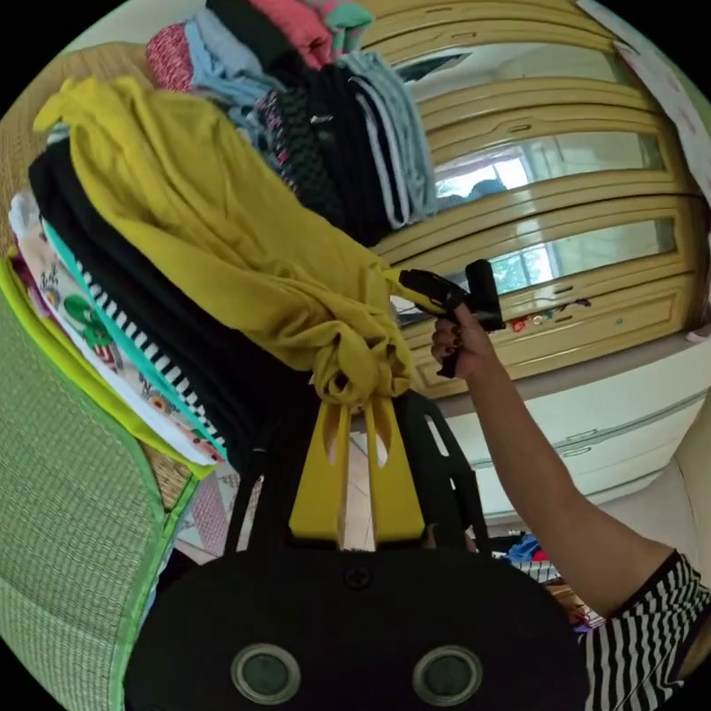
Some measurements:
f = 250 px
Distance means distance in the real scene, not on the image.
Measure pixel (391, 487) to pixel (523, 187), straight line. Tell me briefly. Between pixel (391, 487) and pixel (523, 187), the distance is 44.8 in.
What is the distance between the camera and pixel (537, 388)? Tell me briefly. In camera coordinates, pixel (537, 388) has a depth of 46.7 in.
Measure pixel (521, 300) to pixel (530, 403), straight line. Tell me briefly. Between pixel (521, 300) and pixel (530, 403), the distance is 23.9 in.
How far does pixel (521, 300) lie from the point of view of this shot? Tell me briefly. The camera is separated from pixel (521, 300) by 38.2 in.
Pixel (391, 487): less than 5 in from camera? yes
